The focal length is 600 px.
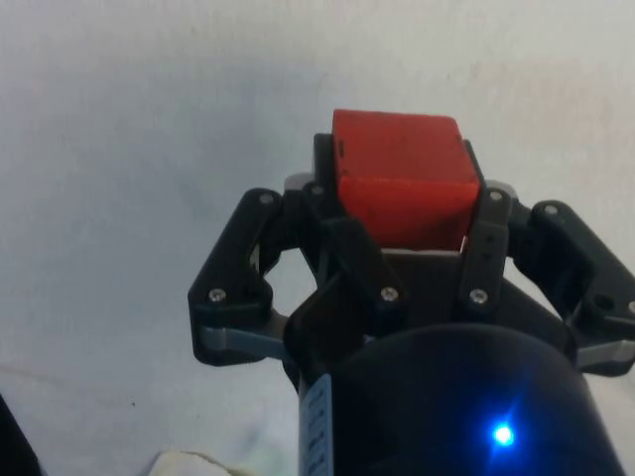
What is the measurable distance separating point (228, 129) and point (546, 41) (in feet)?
0.69

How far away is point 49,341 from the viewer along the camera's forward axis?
540mm

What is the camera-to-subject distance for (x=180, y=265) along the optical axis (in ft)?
1.60

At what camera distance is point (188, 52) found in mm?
373

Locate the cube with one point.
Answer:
(402, 178)

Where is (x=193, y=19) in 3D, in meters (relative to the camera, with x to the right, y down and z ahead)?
(-0.074, -0.136, 0.361)

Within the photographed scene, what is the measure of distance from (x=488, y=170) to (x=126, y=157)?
257 millimetres

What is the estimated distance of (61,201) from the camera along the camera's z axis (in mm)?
442

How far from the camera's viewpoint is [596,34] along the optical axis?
376 millimetres

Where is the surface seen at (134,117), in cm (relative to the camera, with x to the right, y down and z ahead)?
(-12.2, -8.7, 40.1)

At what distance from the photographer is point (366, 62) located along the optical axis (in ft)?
1.25

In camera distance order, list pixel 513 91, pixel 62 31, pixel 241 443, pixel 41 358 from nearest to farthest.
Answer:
pixel 62 31
pixel 513 91
pixel 41 358
pixel 241 443

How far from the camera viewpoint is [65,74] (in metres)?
0.38

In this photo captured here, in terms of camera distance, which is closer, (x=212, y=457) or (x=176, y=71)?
(x=176, y=71)

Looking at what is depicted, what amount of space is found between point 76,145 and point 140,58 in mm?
81

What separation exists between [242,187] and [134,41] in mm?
122

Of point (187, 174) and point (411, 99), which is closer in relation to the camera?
point (411, 99)

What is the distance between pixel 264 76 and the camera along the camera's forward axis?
38.5cm
